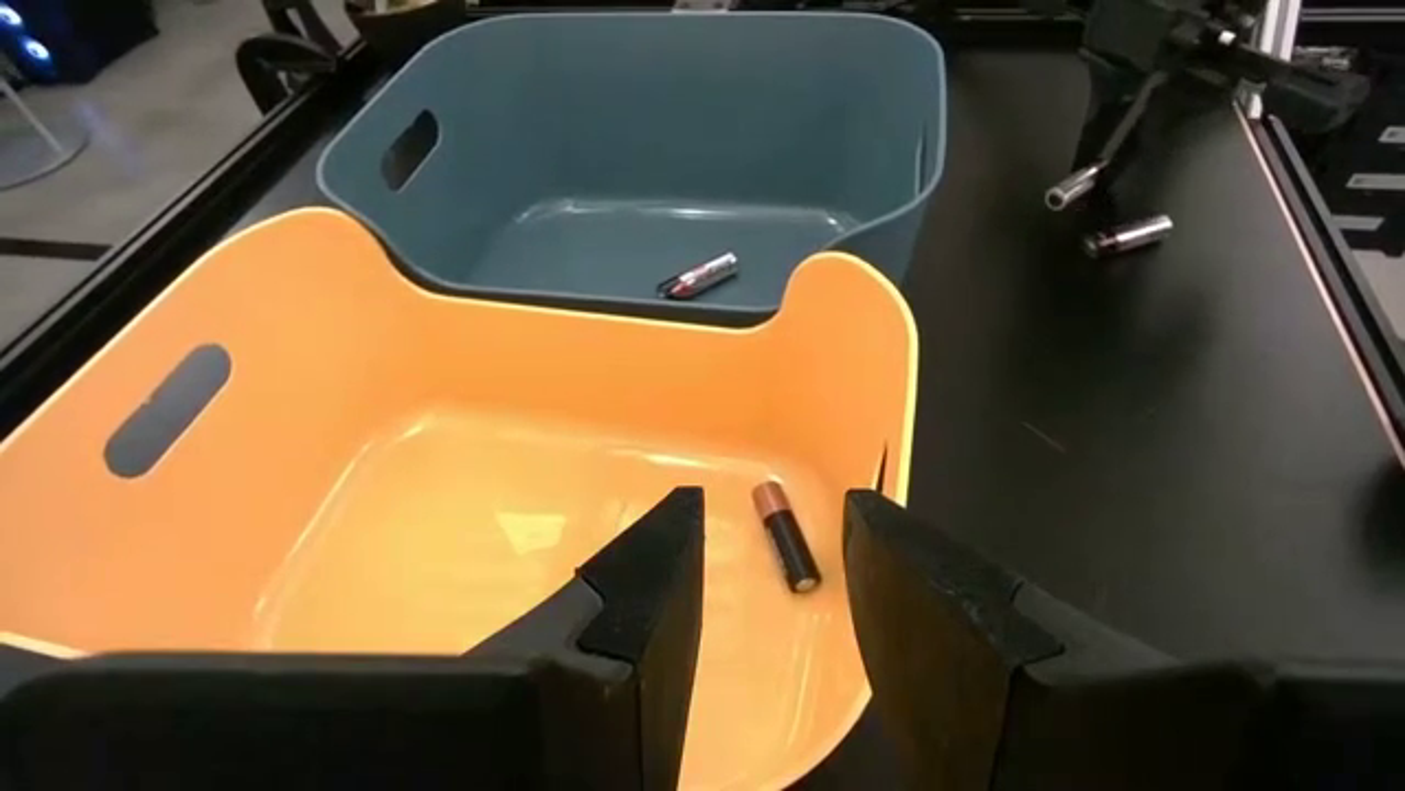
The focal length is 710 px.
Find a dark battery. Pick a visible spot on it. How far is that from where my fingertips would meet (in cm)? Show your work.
Where the fingertips would meet: pixel (775, 528), depth ≈ 11.0 cm
Dark battery: pixel (784, 539), depth ≈ 29.9 cm
Forward = object depth - fingertip depth = 29.9 - 11.0 = 18.9 cm
Right of the fingertips ≈ 2.2 cm
Down from the fingertips ≈ 3.8 cm
Straight-line distance = √(forward² + right² + down²) = √(18.9² + 2.2² + 3.8²) = 19.4 cm
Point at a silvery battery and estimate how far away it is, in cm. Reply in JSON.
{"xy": [701, 277], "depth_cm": 45.1}
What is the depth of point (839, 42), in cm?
42.4
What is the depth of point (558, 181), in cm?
52.4
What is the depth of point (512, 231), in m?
0.507
